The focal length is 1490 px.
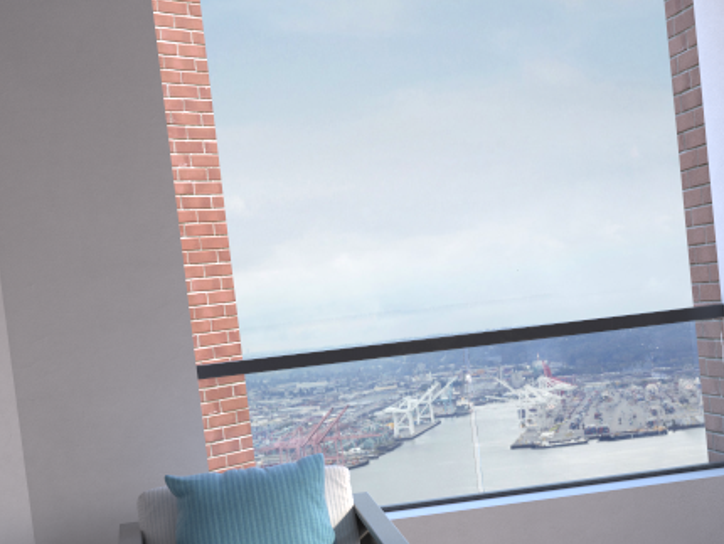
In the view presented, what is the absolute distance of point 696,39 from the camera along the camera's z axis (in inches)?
218

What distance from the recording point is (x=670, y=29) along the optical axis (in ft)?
19.0

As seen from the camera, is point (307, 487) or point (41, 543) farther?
point (41, 543)

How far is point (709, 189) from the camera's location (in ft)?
18.2

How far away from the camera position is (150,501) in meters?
4.54

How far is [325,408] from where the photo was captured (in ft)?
17.4

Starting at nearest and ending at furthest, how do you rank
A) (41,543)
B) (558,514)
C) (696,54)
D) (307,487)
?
(307,487) → (41,543) → (558,514) → (696,54)

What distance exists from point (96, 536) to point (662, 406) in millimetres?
2109

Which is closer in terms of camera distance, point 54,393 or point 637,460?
point 54,393

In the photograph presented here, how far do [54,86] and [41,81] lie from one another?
0.05m

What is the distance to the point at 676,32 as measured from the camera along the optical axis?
5.74m

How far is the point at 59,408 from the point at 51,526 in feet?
1.27

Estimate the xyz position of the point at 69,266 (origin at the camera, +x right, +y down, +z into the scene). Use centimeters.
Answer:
(-94, -1, 485)

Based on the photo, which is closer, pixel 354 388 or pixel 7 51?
pixel 7 51

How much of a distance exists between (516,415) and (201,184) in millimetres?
3075

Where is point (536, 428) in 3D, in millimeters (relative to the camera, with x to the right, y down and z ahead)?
(634, 570, 5402)

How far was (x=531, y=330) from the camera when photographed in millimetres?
5391

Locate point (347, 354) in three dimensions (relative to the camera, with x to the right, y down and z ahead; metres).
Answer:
(-0.05, 0.29, 5.29)

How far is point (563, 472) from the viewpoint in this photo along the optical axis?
17.8 feet

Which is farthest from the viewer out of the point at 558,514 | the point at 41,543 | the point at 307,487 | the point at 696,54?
the point at 696,54

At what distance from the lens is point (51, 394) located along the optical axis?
15.8 ft

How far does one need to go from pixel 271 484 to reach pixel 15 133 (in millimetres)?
1428

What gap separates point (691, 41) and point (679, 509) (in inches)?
67.7
